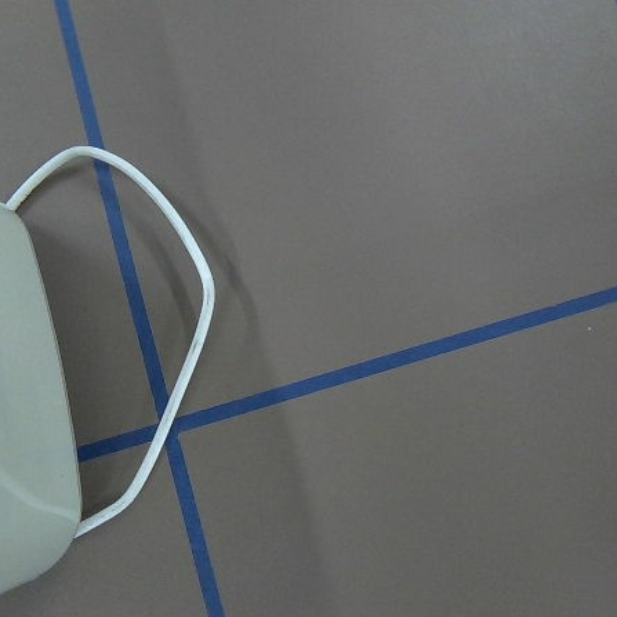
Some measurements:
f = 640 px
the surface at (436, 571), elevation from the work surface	0.000 m
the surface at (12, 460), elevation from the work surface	0.113 m
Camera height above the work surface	0.426 m
